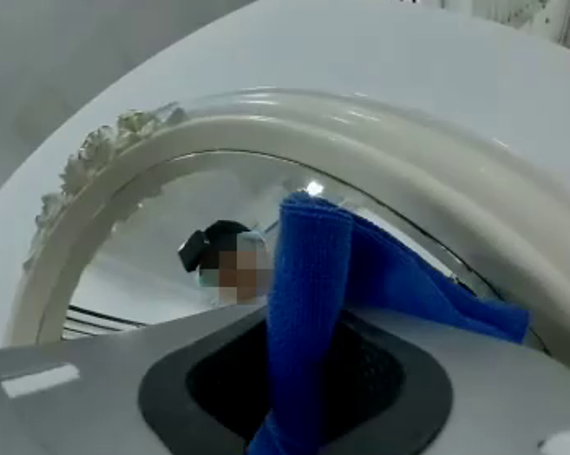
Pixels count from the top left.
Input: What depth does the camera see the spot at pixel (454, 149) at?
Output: 9.7 centimeters
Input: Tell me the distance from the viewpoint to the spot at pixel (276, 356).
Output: 8.5 centimeters
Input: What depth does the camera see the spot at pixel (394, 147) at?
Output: 11.2 centimeters
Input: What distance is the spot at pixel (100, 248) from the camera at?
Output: 30.3 centimeters
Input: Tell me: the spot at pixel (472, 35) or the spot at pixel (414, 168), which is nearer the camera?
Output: the spot at pixel (414, 168)
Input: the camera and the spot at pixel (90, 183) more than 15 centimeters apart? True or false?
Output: true
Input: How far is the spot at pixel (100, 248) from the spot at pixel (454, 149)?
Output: 39.8 centimeters
